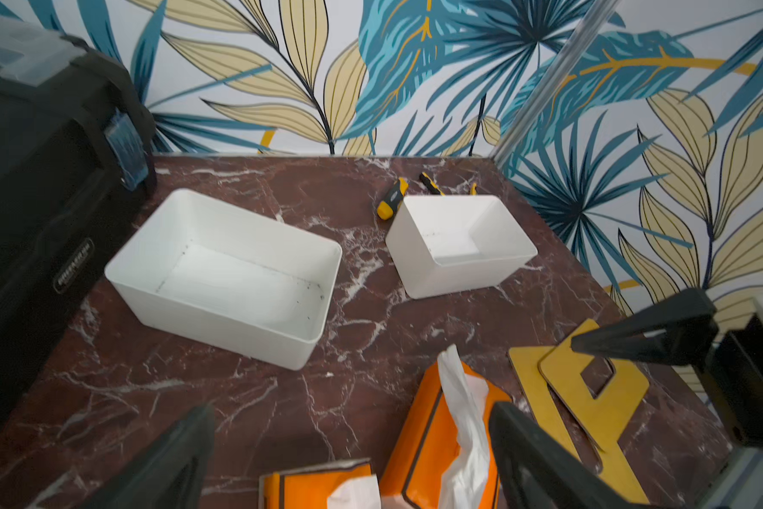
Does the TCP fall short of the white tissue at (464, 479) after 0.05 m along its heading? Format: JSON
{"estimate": true}
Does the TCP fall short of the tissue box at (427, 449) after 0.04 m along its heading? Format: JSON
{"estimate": true}
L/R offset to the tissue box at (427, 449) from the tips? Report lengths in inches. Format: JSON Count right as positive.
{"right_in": 2.8}
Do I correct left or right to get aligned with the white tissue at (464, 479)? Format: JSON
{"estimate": "right"}
